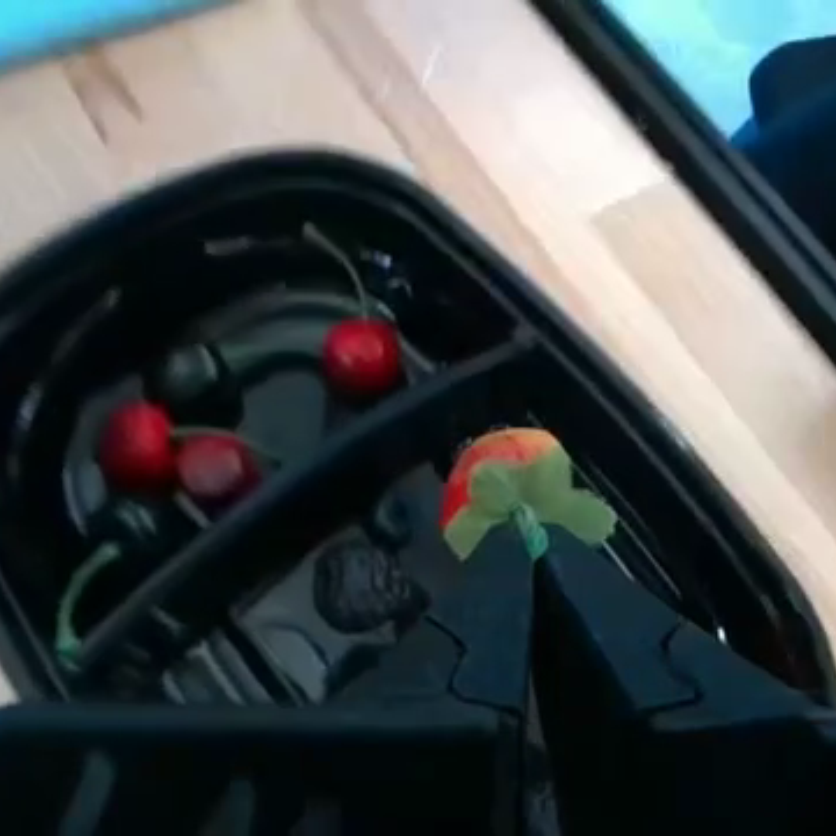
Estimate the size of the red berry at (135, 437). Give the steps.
Actual size ≈ 2.5 cm
Endpoints: (135, 402), (135, 488)
Size in the image = 488 - 402 = 86 px
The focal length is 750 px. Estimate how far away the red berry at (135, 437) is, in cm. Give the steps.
Distance = focal length · actual size / size in the image = 750 · 2.5 / 86 = 21.8 cm
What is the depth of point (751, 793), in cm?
4.2
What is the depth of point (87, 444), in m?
0.216
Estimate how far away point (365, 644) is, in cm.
21.9
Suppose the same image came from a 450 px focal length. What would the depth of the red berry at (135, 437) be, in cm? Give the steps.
Distance = focal length · actual size / size in the image = 450 · 2.5 / 86 = 13.1 cm
